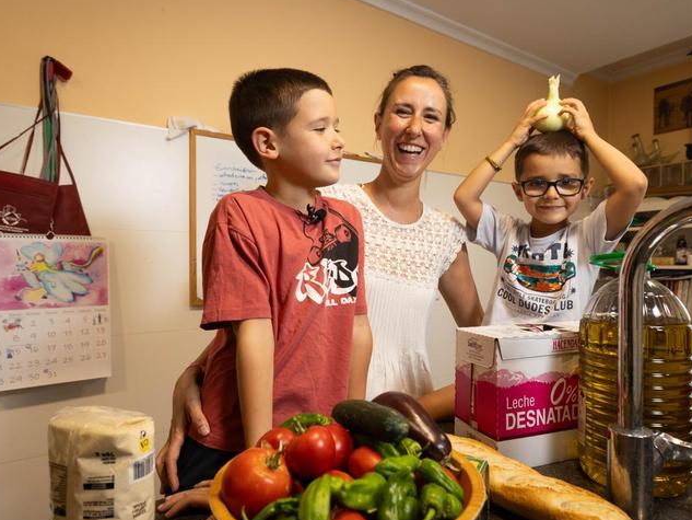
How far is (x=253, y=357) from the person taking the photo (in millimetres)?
747

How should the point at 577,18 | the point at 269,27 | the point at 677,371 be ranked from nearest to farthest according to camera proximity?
the point at 677,371, the point at 269,27, the point at 577,18

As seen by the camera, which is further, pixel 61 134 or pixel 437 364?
pixel 437 364

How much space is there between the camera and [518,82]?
3.29 m

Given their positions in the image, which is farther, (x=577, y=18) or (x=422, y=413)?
(x=577, y=18)

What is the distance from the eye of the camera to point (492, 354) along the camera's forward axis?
0.71 m

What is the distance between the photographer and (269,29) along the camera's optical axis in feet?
7.36

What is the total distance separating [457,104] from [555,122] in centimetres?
208

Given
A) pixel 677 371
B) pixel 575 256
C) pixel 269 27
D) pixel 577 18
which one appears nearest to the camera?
pixel 677 371

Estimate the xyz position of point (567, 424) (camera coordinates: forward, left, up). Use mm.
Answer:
(758, -351, -258)

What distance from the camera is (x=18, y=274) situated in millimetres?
1623

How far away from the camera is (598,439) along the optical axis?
686 mm

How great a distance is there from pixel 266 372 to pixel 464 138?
8.51ft

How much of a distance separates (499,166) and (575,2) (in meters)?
1.97

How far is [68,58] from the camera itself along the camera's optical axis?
1.75 metres

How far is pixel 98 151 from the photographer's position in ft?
5.89

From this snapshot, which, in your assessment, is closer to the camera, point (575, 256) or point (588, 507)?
point (588, 507)

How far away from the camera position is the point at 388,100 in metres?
1.20

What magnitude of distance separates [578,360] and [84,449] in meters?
0.67

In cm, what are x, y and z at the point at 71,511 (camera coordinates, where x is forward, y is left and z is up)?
(47, 25, -23)

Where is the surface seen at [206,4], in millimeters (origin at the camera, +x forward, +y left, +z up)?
(2059, 591, 1080)

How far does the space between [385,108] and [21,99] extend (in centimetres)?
128

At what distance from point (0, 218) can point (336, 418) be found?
155 centimetres
